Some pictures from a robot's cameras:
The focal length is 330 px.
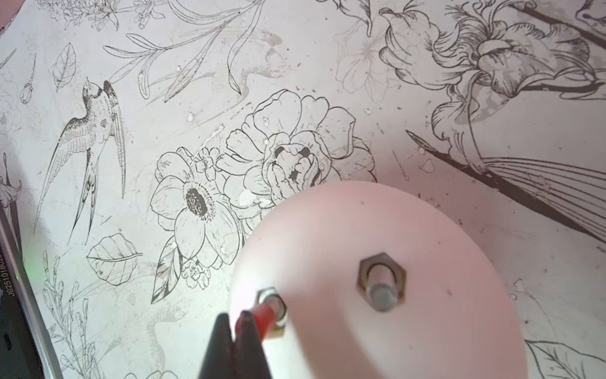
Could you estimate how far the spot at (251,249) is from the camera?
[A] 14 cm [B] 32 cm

A

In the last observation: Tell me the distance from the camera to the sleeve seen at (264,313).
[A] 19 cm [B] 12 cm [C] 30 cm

B

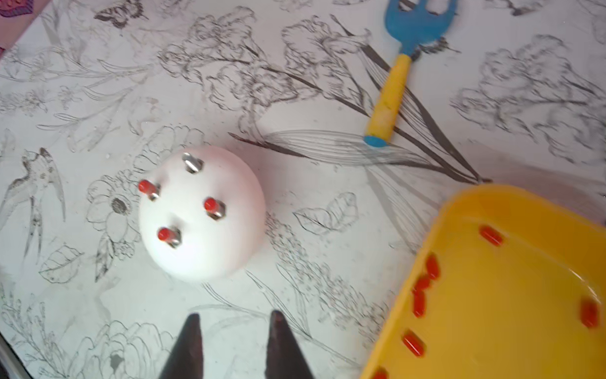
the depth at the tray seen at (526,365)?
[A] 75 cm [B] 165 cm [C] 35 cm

C

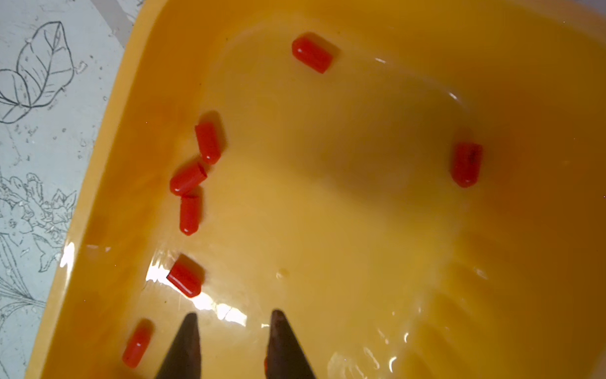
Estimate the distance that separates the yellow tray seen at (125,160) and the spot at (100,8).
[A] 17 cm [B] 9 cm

B

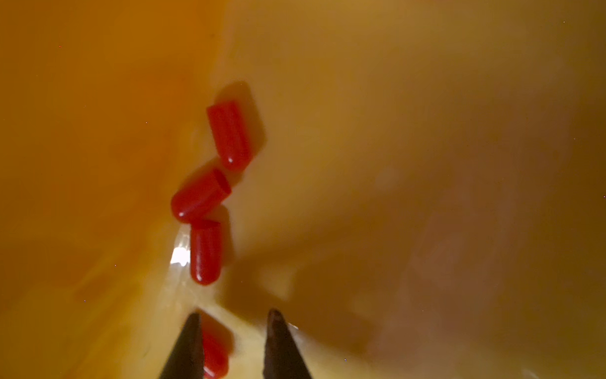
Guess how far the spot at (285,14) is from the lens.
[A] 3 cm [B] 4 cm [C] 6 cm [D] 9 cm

D

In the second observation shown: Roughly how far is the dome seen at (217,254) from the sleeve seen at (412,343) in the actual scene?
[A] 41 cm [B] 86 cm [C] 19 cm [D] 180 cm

C

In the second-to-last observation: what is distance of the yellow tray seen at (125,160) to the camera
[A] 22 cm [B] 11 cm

B

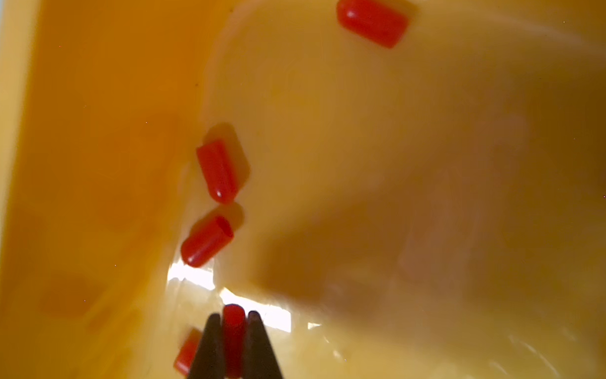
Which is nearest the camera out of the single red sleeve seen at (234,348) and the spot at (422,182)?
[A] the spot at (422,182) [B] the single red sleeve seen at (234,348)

B

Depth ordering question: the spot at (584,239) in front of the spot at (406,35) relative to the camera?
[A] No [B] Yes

A

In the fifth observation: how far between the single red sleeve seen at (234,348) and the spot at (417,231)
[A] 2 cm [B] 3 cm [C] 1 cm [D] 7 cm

D

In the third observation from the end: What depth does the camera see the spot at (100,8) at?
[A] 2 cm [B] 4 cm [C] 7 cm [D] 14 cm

D

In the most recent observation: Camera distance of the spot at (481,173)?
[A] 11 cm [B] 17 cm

A

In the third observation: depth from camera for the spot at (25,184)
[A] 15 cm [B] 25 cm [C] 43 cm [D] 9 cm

A

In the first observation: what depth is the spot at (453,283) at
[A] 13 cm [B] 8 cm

A

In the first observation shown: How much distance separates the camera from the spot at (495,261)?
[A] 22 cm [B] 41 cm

A

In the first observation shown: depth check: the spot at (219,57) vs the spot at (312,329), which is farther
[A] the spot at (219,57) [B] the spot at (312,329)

A

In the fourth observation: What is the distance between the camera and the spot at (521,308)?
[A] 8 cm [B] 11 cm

B

